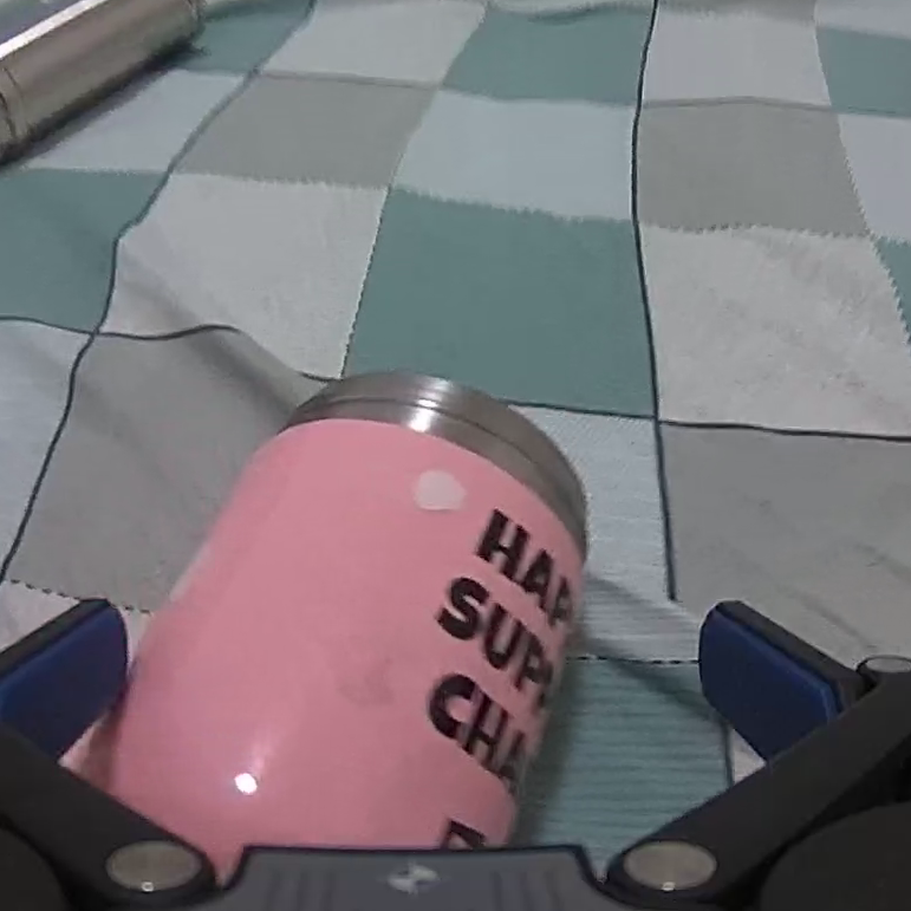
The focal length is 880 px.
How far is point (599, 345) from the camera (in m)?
0.291
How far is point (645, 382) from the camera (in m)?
0.278
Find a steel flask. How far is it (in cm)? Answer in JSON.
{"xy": [66, 75], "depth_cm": 39.1}
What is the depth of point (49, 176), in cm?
37.1
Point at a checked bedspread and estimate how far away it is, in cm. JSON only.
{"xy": [769, 210], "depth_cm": 33.3}
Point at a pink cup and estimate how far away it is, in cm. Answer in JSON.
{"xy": [368, 612], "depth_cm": 14.7}
